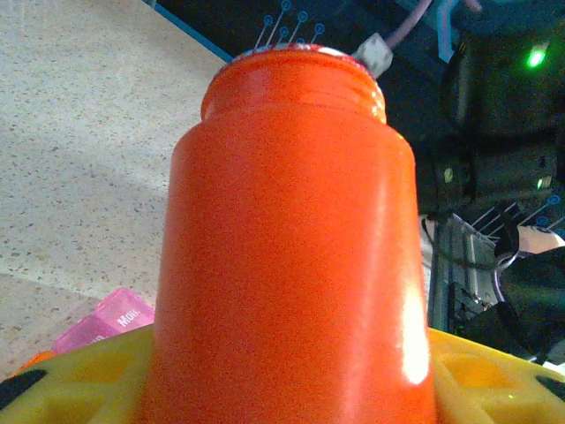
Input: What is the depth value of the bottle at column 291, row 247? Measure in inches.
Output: 2.0 in
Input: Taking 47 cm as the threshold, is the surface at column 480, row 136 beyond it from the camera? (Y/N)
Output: N
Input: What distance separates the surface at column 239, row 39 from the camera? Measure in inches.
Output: 26.2 in
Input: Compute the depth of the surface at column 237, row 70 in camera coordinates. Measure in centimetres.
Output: 6.5 cm
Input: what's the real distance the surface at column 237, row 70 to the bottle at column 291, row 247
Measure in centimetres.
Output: 3.7 cm
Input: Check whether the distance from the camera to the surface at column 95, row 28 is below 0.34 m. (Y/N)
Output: N
